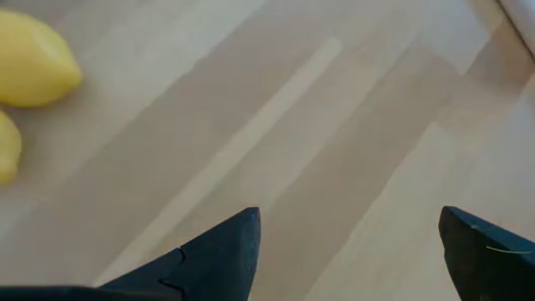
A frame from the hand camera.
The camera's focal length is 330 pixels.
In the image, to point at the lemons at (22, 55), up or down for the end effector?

up

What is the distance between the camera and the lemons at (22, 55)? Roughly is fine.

about 15 cm

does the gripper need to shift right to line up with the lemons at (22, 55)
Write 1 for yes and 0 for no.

0

